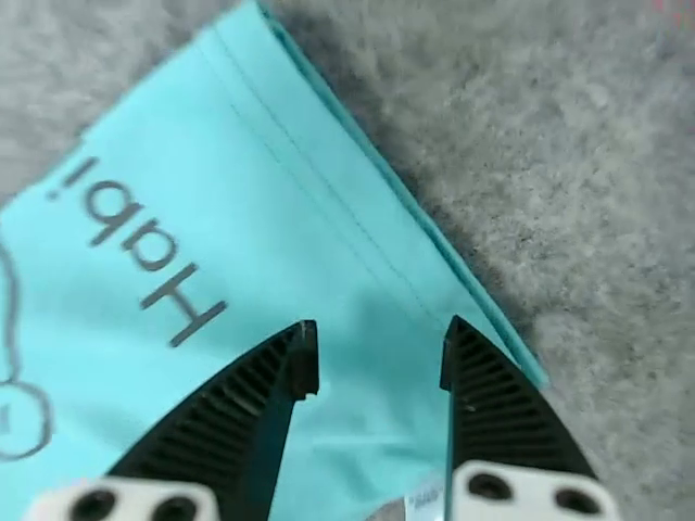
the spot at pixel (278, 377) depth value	10.9cm.
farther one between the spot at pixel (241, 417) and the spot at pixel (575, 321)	The spot at pixel (575, 321).
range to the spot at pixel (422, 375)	16.3cm.
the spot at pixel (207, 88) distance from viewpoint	14.7cm.
